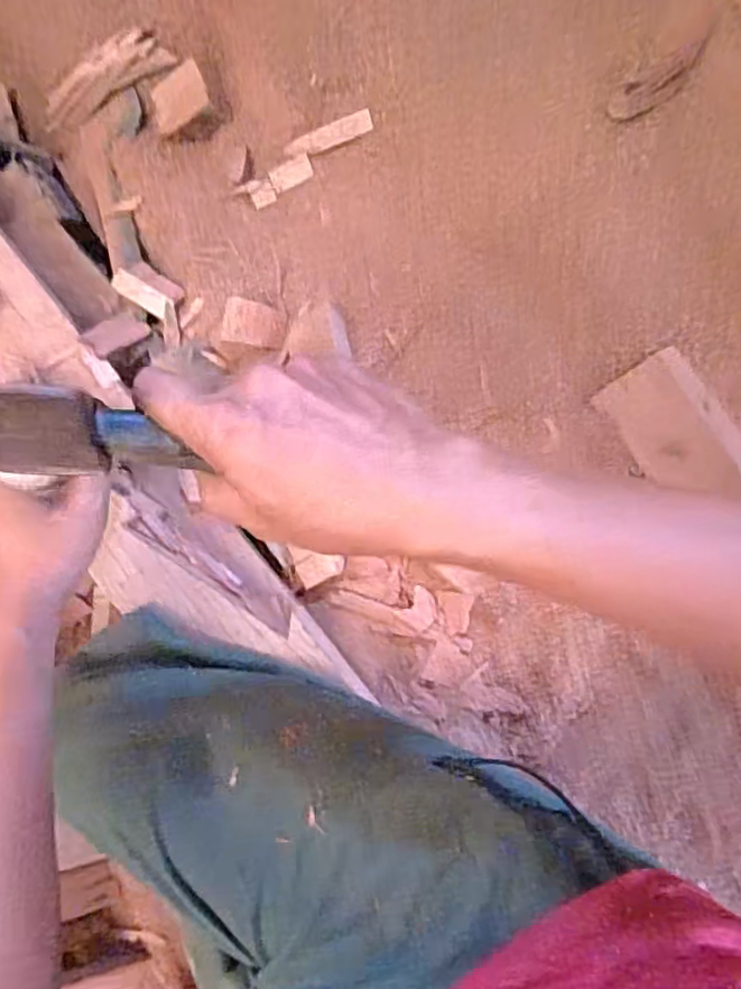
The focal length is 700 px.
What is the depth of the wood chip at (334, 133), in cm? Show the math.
Edges: (284, 155), (371, 116)
Real size ~ 9.2 cm
Size in the image = sqrt((371 - 284)**2 + (155 - 116)**2) = 95 px
Depth = focal length * real size / size in the image = 700 * 9.2 / 95 = 67.8 cm
